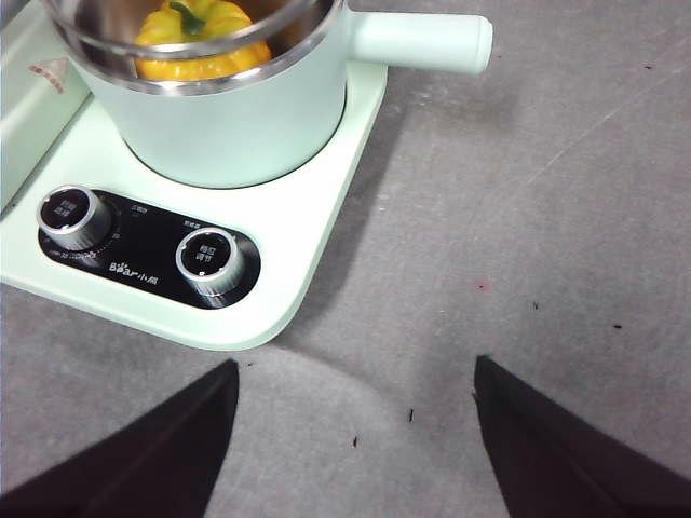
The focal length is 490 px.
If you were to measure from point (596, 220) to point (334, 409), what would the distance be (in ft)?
0.76

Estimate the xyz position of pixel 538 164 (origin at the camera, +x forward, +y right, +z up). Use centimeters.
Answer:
(37.7, 14.2, 7.2)

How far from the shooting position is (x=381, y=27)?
0.899 feet

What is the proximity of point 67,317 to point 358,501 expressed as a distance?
221mm

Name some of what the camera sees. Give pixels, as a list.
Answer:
- pumpkin [203,32]

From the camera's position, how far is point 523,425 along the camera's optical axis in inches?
3.59

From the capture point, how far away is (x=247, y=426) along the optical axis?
0.965 ft

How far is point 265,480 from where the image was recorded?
0.28 metres

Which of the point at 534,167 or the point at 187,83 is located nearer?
the point at 187,83

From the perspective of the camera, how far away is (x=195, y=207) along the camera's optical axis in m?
0.30

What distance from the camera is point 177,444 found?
8.9 centimetres

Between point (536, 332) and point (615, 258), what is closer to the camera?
point (536, 332)

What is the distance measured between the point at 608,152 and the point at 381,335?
9.14 inches

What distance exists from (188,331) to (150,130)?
110mm

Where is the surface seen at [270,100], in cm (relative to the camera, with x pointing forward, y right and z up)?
(24.8, -4.3, 8.0)

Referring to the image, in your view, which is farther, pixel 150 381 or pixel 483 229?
pixel 483 229

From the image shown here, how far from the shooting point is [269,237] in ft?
0.94

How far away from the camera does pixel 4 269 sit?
0.28 meters
